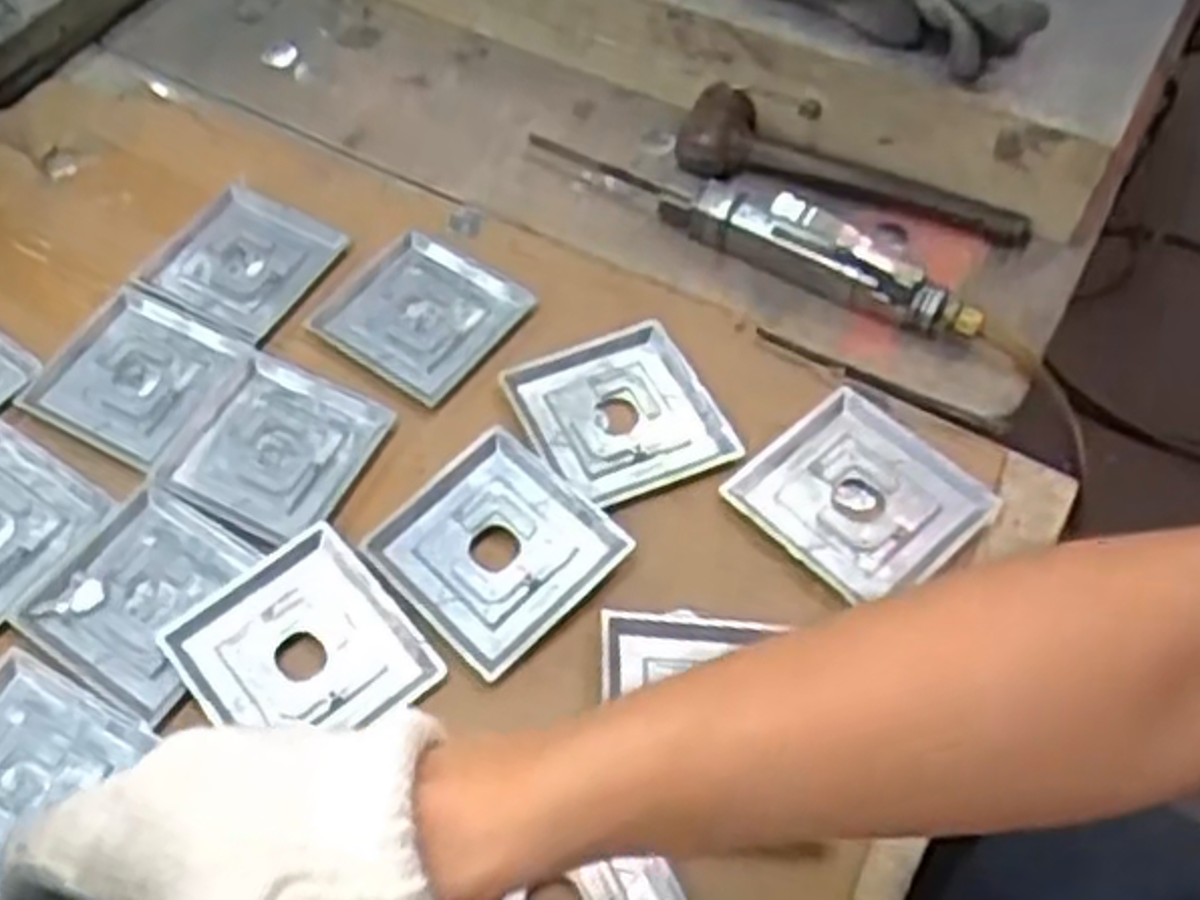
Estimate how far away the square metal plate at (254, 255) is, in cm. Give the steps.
Edges: (134, 283), (349, 239)
True size across the view: about 12.4 cm
Size in pixels = sqrt((349 - 134)^2 + (283 - 239)^2) = 219 px
Focal length: about 1240 px
Distance = focal length * true size / size in pixels = 1240 * 12.4 / 219 = 70.2 cm
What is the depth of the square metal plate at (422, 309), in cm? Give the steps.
Edges: (308, 326), (536, 299)
True size across the view: about 12.2 cm
Size in pixels = sqrt((536 - 308)^2 + (326 - 299)^2) = 230 px
Distance = focal length * true size / size in pixels = 1240 * 12.2 / 230 = 65.8 cm
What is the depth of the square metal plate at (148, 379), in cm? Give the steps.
Edges: (17, 402), (252, 349)
True size across the view: about 12.5 cm
Size in pixels = sqrt((252 - 17)^2 + (402 - 349)^2) = 241 px
Distance = focal length * true size / size in pixels = 1240 * 12.5 / 241 = 64.3 cm
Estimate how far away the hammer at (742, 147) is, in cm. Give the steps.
Edges: (680, 122), (1030, 238)
True size across the view: about 20.5 cm
Size in pixels = sqrt((1030 - 680)^2 + (238 - 122)^2) = 369 px
Distance = focal length * true size / size in pixels = 1240 * 20.5 / 369 = 68.9 cm
